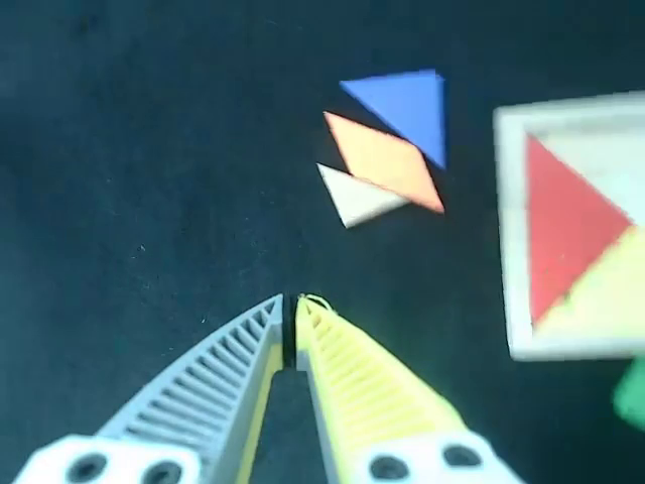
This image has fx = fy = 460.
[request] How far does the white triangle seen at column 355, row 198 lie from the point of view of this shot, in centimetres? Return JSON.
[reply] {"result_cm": 23.9}
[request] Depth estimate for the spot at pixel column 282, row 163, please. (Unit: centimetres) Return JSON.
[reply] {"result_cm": 24.4}
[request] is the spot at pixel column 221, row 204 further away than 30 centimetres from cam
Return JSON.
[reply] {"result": false}
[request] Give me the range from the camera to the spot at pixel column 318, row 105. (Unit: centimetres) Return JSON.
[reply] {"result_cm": 24.0}
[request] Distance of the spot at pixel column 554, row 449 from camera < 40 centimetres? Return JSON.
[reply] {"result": true}
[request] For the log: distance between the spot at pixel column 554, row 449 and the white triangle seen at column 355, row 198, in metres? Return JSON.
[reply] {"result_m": 0.163}
